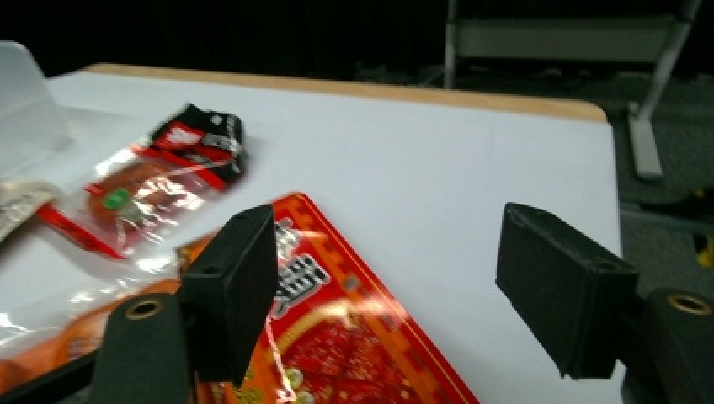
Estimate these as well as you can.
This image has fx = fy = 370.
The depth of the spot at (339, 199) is 10 in.
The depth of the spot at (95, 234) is 9 in.
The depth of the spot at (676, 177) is 50 in.
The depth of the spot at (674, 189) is 48 in.
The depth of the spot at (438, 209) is 10 in.
